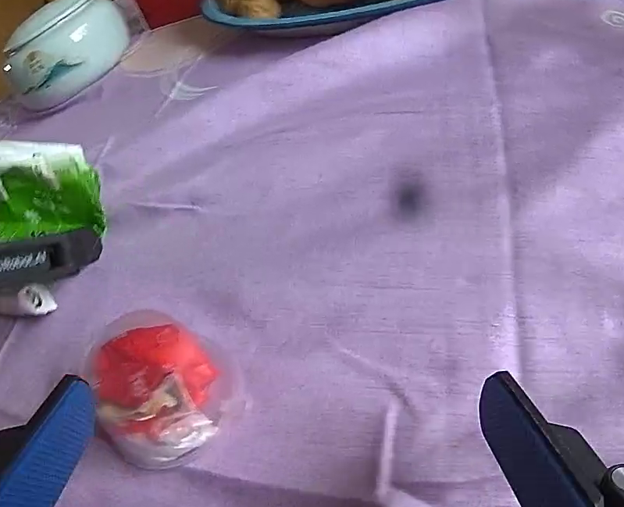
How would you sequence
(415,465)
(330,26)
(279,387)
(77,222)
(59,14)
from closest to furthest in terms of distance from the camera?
1. (415,465)
2. (279,387)
3. (77,222)
4. (330,26)
5. (59,14)

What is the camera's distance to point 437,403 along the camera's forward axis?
14.6 centimetres

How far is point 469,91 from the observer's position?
9.41 inches

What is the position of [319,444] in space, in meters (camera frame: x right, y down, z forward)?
(0.003, 0.062, 0.149)

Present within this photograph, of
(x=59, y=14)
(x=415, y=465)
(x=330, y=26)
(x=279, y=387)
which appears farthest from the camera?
(x=59, y=14)

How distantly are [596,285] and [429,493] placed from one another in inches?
3.64

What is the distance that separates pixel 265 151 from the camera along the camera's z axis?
0.256m

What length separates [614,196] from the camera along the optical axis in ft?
0.564

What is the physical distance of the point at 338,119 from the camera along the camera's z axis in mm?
254

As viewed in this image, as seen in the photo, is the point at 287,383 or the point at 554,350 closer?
the point at 554,350

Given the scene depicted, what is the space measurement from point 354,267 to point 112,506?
132 mm

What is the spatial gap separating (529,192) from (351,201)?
0.257ft

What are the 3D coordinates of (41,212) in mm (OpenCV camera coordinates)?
(-145, -22, 229)

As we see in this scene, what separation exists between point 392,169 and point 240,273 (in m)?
0.084

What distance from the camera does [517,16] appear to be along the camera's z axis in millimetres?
278

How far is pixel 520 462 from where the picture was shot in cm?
9.0

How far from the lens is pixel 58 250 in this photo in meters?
0.188

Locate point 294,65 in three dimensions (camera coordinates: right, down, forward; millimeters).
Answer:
(-11, -125, 303)

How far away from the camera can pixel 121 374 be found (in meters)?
0.151

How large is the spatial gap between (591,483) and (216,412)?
0.128 metres

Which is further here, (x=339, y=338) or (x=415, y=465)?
(x=339, y=338)

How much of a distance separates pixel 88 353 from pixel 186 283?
0.057 metres

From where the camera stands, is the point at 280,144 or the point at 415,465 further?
the point at 280,144
